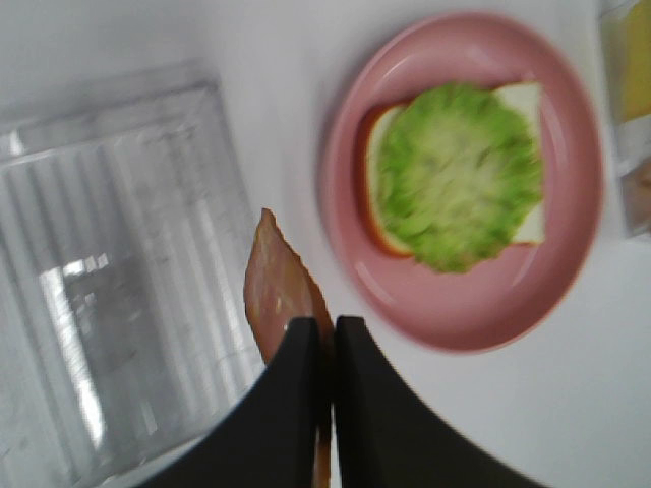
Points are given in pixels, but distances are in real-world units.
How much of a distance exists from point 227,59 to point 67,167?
10.6cm

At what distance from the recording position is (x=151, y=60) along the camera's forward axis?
279 millimetres

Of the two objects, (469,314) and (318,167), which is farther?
(469,314)

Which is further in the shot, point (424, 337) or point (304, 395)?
point (424, 337)

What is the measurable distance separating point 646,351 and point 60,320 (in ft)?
1.468

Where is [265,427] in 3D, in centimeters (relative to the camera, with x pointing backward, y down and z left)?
(-7.4, 3.0, 0.8)

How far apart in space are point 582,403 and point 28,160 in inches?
16.72

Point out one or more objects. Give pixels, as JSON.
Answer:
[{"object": "strip", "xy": [278, 287]}]

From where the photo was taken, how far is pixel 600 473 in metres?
0.414

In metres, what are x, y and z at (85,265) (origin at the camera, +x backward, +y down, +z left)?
(-0.272, 0.024, 0.128)

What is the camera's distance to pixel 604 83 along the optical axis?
39.2 centimetres

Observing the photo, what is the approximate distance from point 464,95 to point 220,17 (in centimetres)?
15.4

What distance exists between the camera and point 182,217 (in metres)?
0.288

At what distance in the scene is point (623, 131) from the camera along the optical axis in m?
0.390

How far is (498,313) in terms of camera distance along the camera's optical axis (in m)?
0.355

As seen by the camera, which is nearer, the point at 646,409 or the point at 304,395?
the point at 304,395

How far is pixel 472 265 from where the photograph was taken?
1.084 ft

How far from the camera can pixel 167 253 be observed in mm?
286
